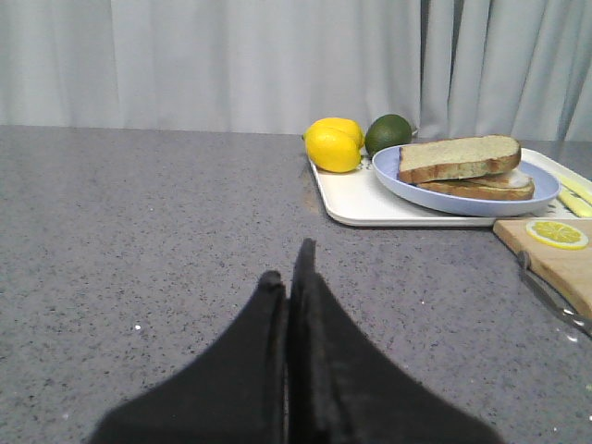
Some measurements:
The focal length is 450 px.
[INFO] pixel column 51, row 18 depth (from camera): 70.2 centimetres
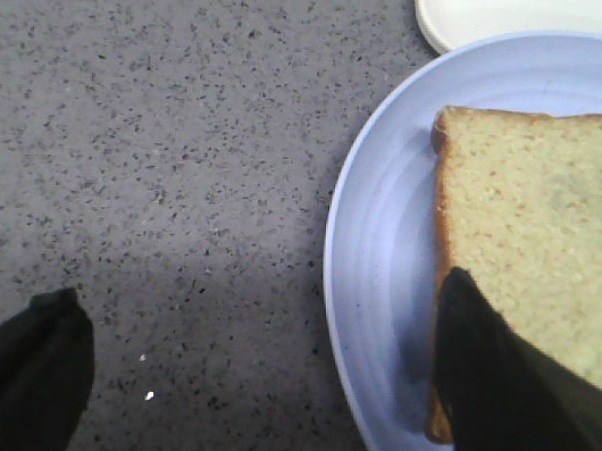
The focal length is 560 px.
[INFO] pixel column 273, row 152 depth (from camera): 23.4 centimetres
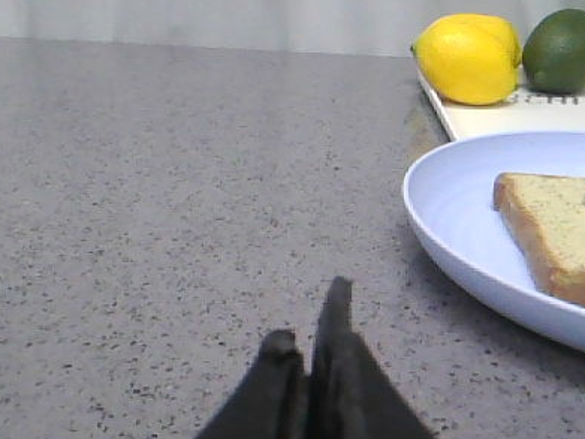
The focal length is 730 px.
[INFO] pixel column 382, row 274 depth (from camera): 32.8 centimetres
